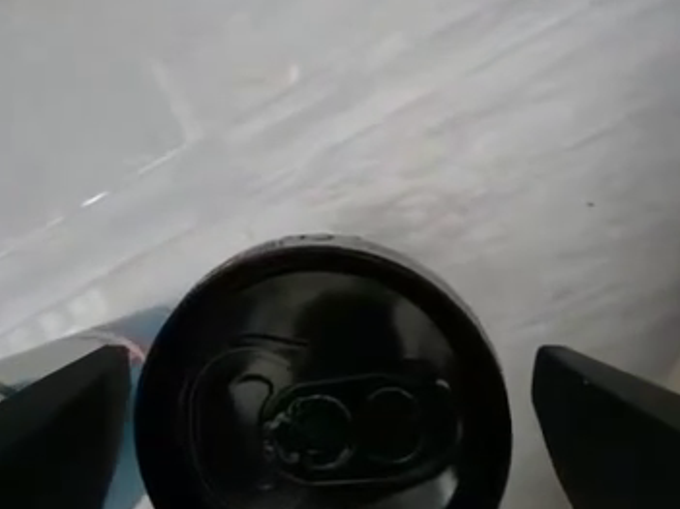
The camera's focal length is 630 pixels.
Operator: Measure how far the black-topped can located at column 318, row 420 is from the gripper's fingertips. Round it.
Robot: 2 cm
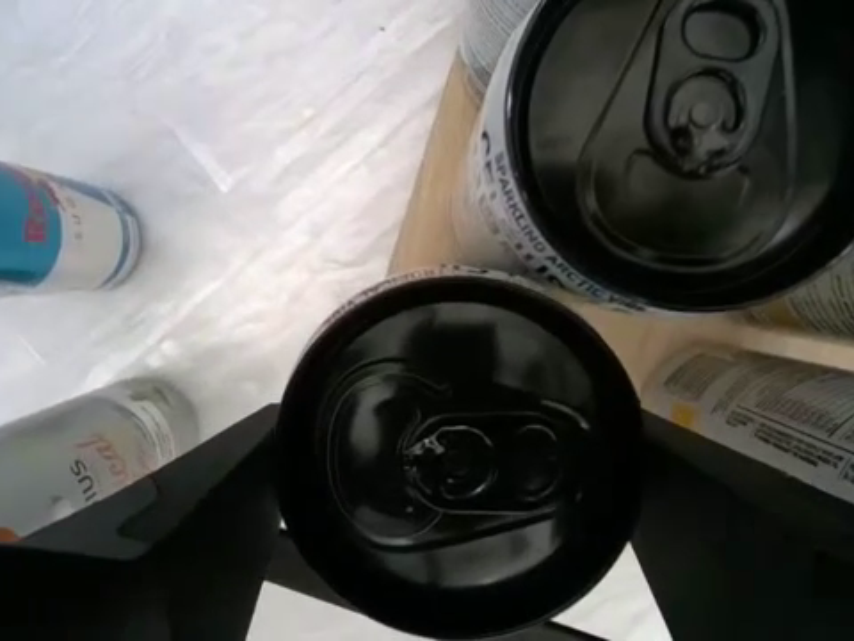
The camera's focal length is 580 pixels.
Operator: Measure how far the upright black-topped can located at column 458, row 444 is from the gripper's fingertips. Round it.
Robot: 2 cm
